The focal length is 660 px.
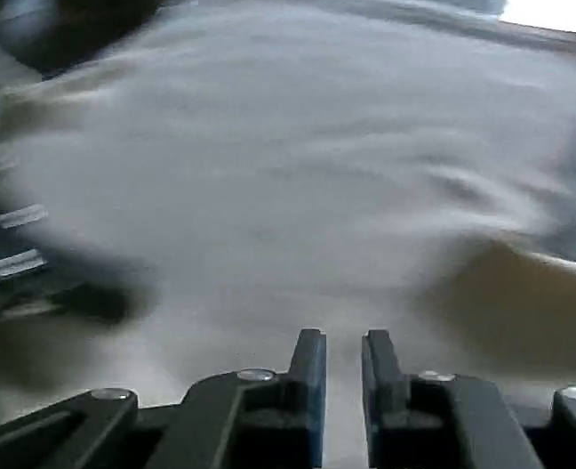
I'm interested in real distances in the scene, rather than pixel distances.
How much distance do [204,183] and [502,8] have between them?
250 millimetres

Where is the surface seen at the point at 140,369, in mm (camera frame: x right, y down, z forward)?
(-52, 47, 223)

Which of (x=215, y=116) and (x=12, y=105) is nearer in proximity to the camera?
(x=215, y=116)

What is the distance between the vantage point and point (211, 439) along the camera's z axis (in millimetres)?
83

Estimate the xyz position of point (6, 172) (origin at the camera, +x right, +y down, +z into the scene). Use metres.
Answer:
(-0.149, -0.031, 0.325)

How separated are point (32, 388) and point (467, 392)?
176 mm

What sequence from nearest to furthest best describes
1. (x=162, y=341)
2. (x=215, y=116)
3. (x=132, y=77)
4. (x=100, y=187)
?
(x=162, y=341), (x=100, y=187), (x=215, y=116), (x=132, y=77)

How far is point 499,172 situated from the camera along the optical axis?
10.91 inches

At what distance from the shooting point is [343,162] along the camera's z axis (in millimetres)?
297

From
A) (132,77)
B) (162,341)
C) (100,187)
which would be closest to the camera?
(162,341)

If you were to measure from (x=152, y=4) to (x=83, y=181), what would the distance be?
0.775 feet

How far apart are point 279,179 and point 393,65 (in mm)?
113

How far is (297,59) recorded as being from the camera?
1.240 feet

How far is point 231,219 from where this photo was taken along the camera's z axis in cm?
27.9

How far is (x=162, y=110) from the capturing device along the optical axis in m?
0.351

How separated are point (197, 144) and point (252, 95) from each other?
0.158ft

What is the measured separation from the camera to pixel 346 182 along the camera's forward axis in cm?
28.6

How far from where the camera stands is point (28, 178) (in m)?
0.318

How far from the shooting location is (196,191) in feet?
0.972

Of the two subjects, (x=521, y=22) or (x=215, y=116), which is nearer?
(x=215, y=116)

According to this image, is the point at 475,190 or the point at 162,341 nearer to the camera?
the point at 162,341

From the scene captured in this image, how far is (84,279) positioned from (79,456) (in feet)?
0.495

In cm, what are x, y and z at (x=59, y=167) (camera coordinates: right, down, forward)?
(-11.7, -3.3, 32.2)
